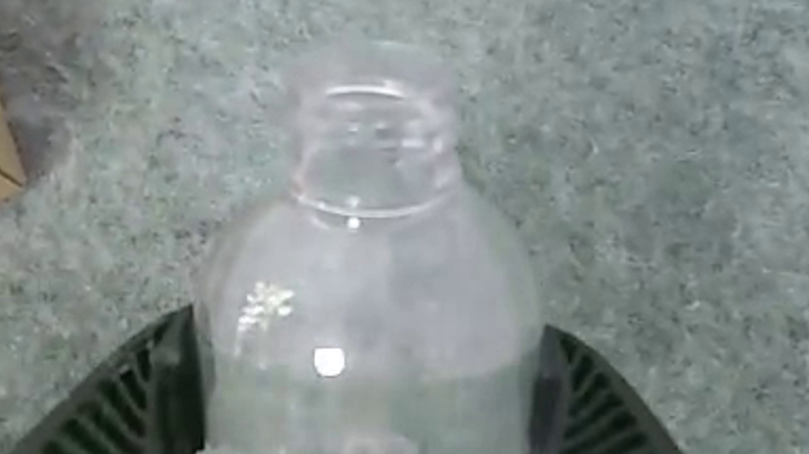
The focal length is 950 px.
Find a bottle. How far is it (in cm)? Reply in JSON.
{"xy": [368, 303], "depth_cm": 13.5}
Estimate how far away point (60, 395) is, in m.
0.233
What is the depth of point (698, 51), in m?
0.256
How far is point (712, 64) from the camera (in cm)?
25.5
